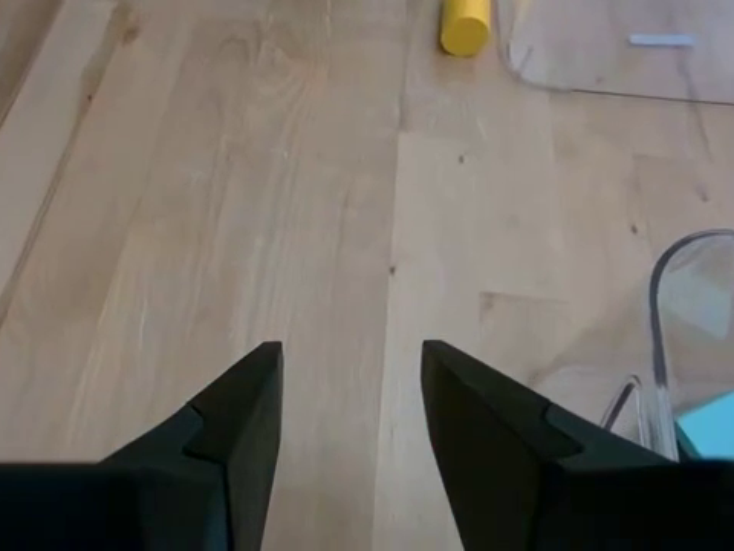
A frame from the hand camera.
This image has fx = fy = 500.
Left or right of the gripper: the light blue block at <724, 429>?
right
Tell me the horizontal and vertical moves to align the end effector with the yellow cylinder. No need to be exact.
right by 91 mm, up by 89 mm
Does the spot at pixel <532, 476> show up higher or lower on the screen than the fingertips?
lower
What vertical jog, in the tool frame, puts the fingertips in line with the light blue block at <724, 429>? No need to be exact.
down by 75 mm
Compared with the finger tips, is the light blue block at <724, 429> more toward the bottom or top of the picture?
bottom
